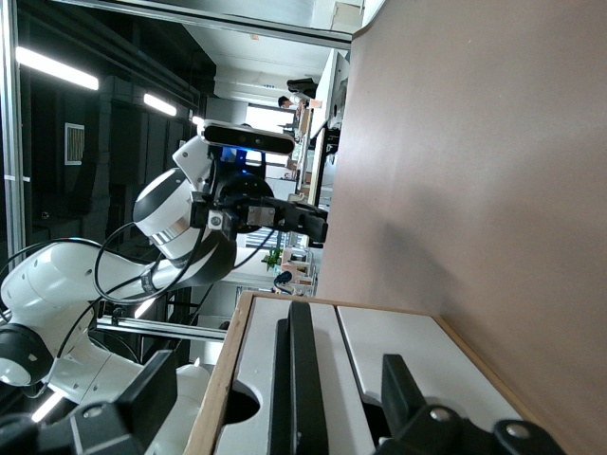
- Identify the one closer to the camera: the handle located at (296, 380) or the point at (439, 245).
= handle located at (296, 380)
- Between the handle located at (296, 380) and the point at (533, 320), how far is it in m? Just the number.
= 0.174
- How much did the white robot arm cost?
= Can't tell from the photo.
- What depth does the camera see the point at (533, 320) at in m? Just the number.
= 0.245
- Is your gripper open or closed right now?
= Open.
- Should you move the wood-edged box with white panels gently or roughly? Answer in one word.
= Gently
